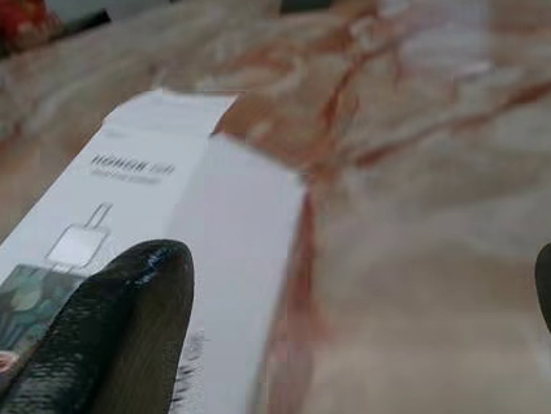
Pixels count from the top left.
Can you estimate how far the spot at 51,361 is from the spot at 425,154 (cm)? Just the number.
23.3

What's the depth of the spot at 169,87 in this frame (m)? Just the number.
0.497

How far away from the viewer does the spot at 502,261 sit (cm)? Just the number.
19.5

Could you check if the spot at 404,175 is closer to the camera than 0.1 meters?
no

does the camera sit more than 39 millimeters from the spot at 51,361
yes

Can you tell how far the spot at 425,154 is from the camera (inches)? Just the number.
10.5

